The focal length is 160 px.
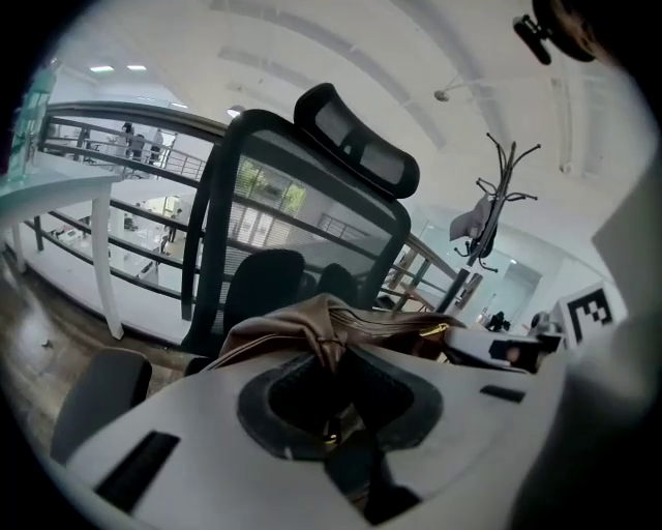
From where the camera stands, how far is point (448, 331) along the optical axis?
0.494ft

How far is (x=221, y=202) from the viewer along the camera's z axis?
21.5 cm

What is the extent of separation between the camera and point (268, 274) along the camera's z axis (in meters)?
0.283

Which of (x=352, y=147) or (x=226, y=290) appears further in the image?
(x=352, y=147)

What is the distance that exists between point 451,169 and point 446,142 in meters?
0.611

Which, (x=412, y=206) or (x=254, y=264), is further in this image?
(x=412, y=206)

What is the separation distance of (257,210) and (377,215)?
0.956 feet

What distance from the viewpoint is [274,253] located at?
28.3cm

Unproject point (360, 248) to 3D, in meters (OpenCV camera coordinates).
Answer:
(0.072, -0.040, 0.389)

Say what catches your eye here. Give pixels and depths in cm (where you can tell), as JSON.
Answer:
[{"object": "small gold fitting", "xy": [440, 329], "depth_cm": 15.4}, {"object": "tan bag", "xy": [300, 323]}]

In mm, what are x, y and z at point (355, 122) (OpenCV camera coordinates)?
(58, -354, 307)

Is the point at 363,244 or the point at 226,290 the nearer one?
the point at 226,290

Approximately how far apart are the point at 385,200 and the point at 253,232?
1.112ft

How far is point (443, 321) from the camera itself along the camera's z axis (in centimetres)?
15.6

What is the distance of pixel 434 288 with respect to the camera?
1405mm

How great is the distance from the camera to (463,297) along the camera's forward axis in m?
1.780

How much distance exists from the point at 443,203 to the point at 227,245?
13.218 ft

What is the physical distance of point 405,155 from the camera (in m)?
0.366
